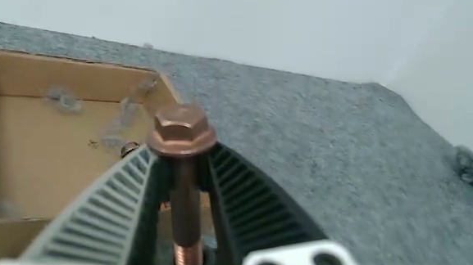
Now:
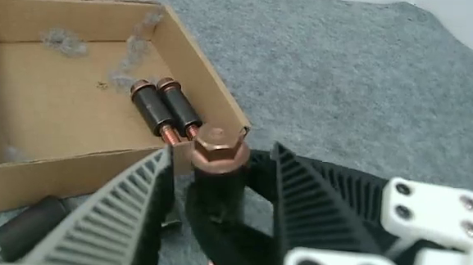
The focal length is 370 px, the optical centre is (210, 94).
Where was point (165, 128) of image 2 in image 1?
hidden
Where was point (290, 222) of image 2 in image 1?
on the gripper
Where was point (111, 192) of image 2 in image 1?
on the gripper
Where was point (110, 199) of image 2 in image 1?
on the gripper
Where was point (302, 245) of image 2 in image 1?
on the gripper
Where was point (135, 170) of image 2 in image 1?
on the gripper
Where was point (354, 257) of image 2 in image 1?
on the gripper
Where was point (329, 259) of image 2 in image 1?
on the gripper
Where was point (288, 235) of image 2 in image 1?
on the gripper
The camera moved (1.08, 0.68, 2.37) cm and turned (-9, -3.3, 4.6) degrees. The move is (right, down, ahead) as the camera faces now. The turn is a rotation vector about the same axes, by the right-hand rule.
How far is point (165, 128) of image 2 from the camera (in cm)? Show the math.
Match in image 1: hidden, so can't triangulate
Depth ≈ 29.7 cm
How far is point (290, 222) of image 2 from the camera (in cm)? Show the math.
Match in image 1: it moves with the camera, so can't triangulate
Depth ≈ 8.8 cm
